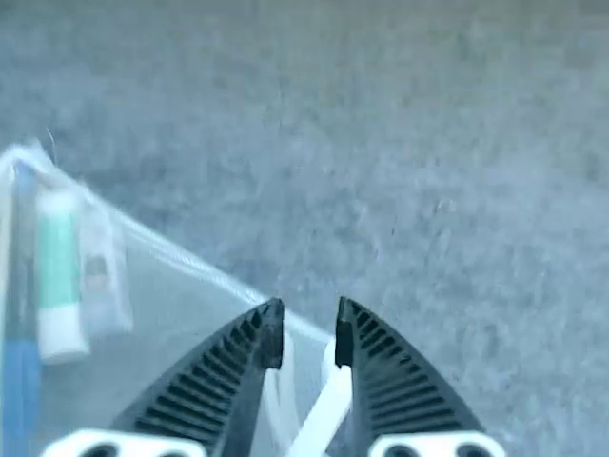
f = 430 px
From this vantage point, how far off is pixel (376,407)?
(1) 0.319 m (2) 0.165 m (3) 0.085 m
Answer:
3
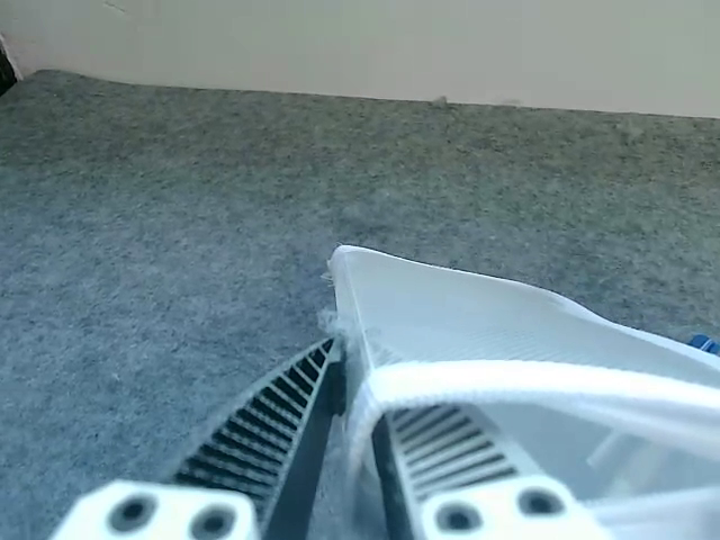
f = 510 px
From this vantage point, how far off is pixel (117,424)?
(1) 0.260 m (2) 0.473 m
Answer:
1
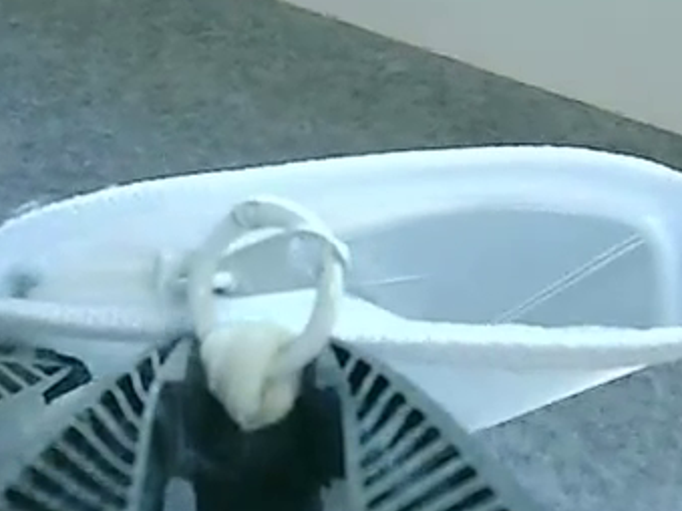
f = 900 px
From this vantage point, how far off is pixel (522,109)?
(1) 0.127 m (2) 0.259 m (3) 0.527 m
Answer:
3
